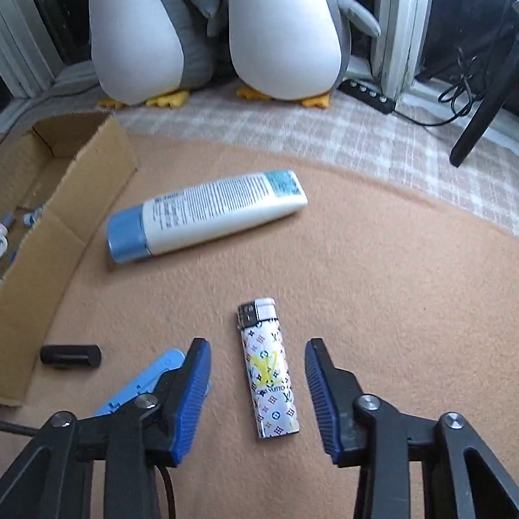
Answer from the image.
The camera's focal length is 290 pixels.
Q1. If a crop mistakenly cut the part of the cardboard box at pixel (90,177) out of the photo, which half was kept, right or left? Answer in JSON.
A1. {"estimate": "right"}

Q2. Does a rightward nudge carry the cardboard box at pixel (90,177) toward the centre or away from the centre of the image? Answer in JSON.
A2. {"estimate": "toward the centre"}

